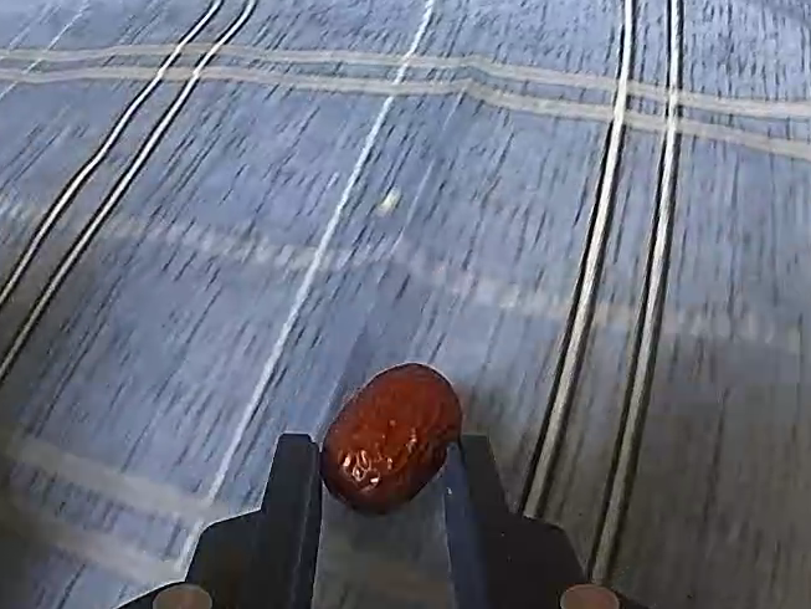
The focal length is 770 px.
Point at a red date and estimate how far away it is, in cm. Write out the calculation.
Position in the image: (390, 435)
Endpoints: (351, 397), (431, 477)
Size in pixels = sqrt((431 - 351)**2 + (477 - 397)**2) = 113 px
Physical size ~ 1.9 cm
Depth = focal length * physical size / size in pixels = 770 * 1.9 / 113 = 12.9 cm
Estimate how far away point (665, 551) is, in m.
0.127
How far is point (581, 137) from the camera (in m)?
0.203
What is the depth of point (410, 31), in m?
0.251
